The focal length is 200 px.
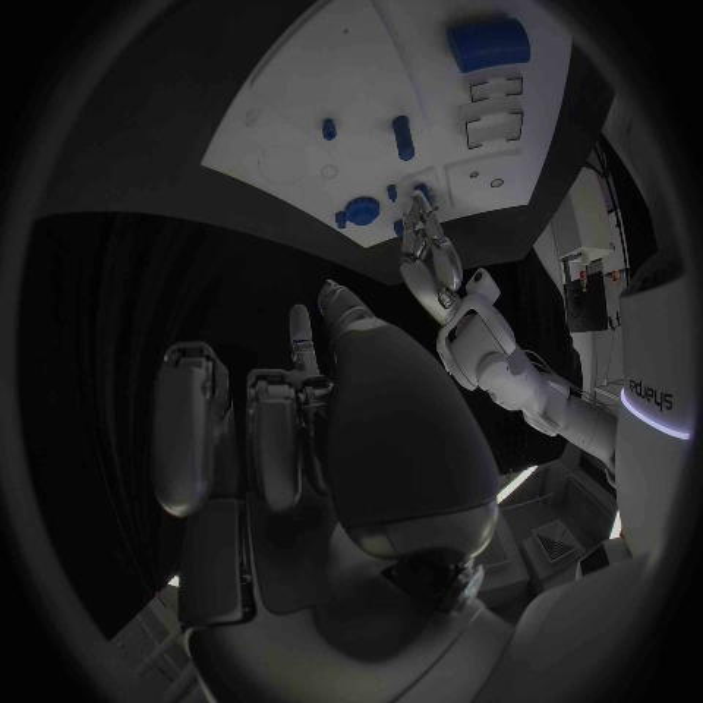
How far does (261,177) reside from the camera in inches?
8.24

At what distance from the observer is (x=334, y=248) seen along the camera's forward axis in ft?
1.553

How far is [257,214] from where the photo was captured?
0.950 feet

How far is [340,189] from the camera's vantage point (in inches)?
10.31

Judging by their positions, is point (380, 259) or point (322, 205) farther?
point (380, 259)

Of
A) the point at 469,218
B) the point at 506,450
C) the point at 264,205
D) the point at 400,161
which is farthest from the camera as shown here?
the point at 506,450

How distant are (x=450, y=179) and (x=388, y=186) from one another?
96 millimetres

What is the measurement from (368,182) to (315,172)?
3.16 inches

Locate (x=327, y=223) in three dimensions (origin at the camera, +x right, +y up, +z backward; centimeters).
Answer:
(-3.8, 19.6, -34.8)

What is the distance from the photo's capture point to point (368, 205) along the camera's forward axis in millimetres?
292

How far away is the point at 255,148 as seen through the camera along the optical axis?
0.537 feet

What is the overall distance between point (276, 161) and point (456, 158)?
23.7 centimetres

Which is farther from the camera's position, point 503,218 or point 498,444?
point 498,444

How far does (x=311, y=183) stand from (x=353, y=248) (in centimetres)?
25.4

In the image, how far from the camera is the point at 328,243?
0.446m

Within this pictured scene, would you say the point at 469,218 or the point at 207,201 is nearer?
the point at 207,201

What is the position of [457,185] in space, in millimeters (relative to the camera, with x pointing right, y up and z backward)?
(173, 207, -237)

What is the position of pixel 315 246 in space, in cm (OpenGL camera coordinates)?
(-7.7, 20.4, -45.3)

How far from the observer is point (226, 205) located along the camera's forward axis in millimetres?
246

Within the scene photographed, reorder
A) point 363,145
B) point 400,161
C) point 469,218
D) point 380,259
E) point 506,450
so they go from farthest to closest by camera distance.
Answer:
point 506,450 → point 380,259 → point 469,218 → point 400,161 → point 363,145

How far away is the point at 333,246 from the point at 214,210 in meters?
0.288

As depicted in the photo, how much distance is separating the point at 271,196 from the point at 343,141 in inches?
5.69

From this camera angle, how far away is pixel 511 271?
98.3 centimetres
